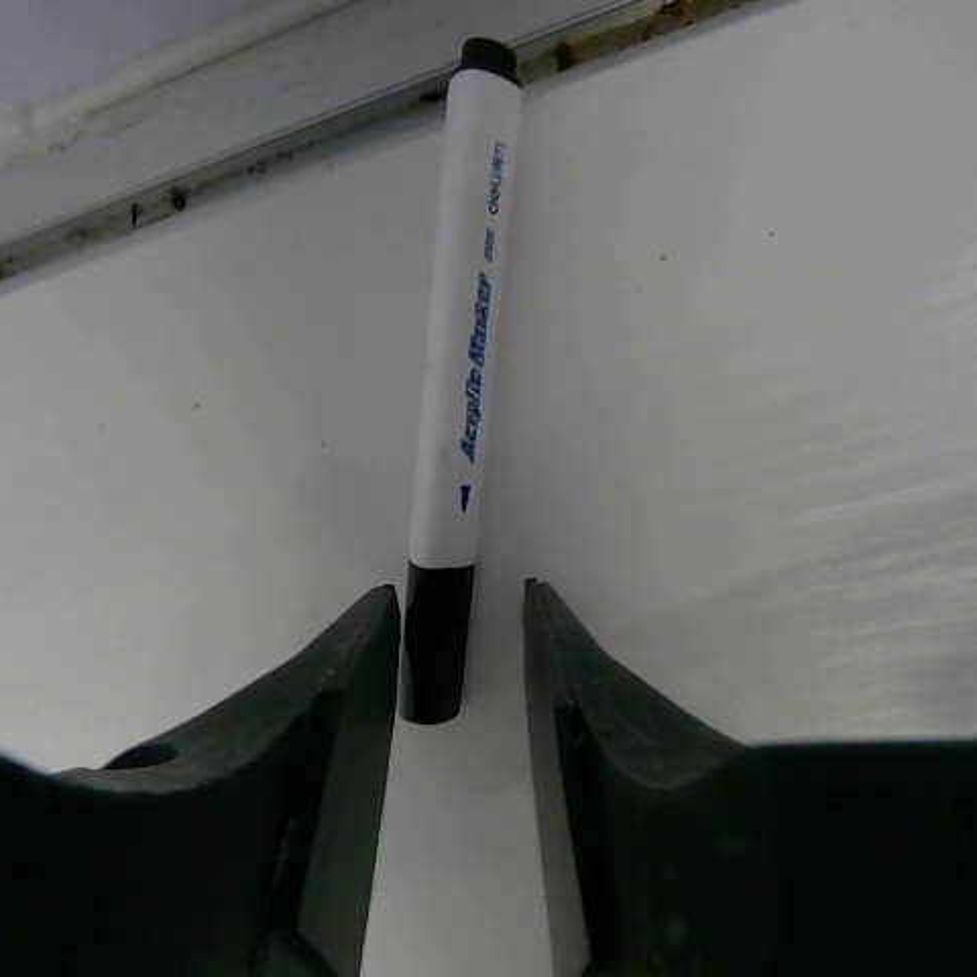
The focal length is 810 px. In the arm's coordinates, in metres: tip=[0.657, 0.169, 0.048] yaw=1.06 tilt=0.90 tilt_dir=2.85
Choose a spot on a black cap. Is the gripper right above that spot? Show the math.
Black cap: pixel (487, 55)
Spot straight below the gripper: (460, 598)
Error right in the image: about 0.008 m
Error up in the image: about 0.097 m
Image right, in the arm's axes = (cos(yaw), sin(yaw)) = (cos(1.06), sin(1.06)) = (0.489, 0.872)
Image up, in the arm's axes = (-sin(yaw), cos(yaw)) = (-0.872, 0.489)
Move = error right * image right + error up * image up = 0.008 * (0.489, 0.872) + 0.097 * (-0.872, 0.489) = (-0.081, 0.054) m
Target = tip + move = (0.657, 0.169) + (-0.081, 0.054) = (0.576, 0.223) m
Distance to move = sqrt((-0.081)^2 + 0.054^2) = 0.097 m
Lined up (within 0.02 m)? 0.097 >= 0.02, so no
